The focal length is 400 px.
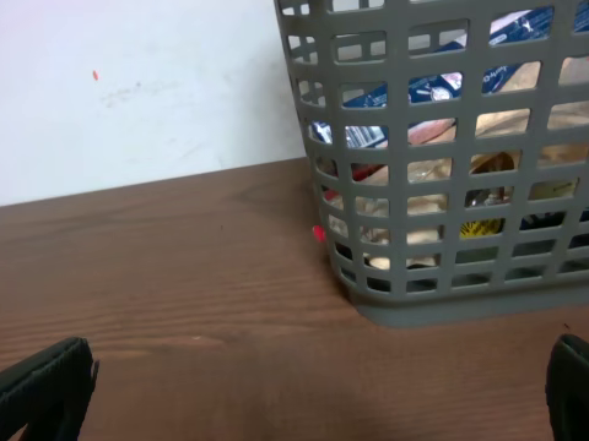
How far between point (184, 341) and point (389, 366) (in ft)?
0.537

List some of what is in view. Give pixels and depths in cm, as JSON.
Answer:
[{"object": "white wall", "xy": [71, 98], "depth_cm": 55.3}]

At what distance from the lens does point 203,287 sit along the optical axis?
383 mm

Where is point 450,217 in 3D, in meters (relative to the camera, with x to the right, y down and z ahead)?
(0.092, -0.002, 0.238)

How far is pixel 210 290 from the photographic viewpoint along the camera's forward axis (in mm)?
376

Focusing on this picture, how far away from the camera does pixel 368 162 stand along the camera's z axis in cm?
21.7

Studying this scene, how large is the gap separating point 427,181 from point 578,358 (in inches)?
5.88

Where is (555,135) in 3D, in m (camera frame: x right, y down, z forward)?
(0.135, -0.044, 0.208)

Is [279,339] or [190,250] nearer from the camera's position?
[279,339]

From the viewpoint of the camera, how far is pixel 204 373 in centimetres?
29.6

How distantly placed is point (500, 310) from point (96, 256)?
413 millimetres

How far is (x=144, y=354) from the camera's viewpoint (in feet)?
1.042

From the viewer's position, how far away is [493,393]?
0.256 meters

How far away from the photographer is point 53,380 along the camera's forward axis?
0.079 meters

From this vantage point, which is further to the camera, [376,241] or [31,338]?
[31,338]

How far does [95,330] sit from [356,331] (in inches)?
9.03

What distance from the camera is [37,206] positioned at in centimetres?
59.9

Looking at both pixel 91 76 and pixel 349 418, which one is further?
pixel 91 76
